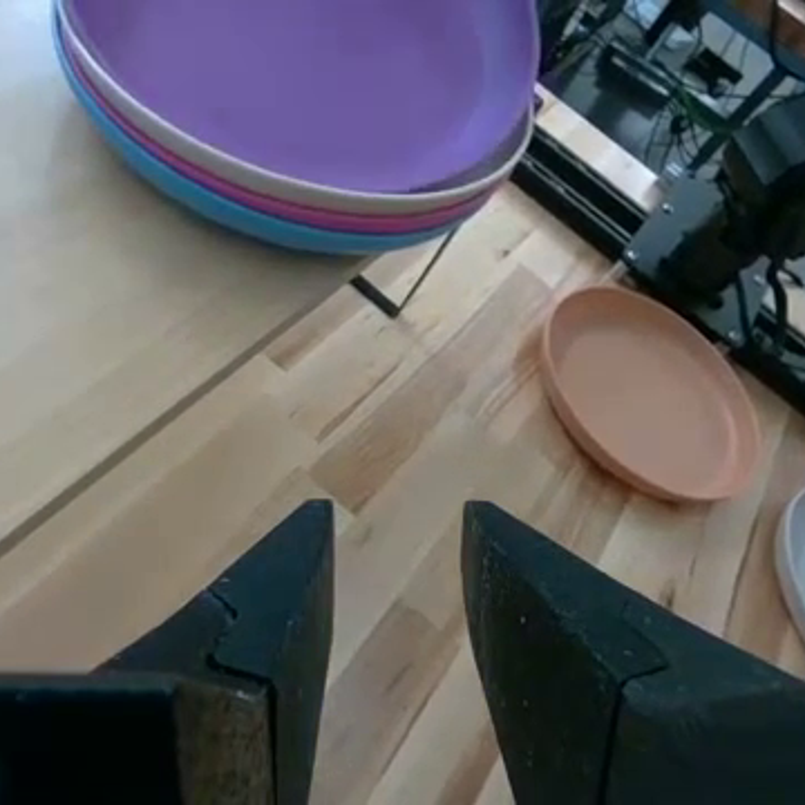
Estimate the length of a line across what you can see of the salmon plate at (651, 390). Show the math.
Actual size ~ 19.2 cm
Edge pixels: (549, 318), (748, 478)
Size in pixels = sqrt((748 - 549)**2 + (478 - 318)**2) = 255 px
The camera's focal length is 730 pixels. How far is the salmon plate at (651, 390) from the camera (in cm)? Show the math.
Distance from the camera = focal length * actual size / size in pixels = 730 * 19.2 / 255 = 55.0 cm
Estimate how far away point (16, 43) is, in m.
0.306
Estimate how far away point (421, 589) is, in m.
0.403
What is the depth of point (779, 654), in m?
0.468
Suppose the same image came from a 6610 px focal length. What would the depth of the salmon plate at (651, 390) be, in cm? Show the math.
Distance from the camera = focal length * actual size / size in pixels = 6610 * 19.2 / 255 = 497.7 cm
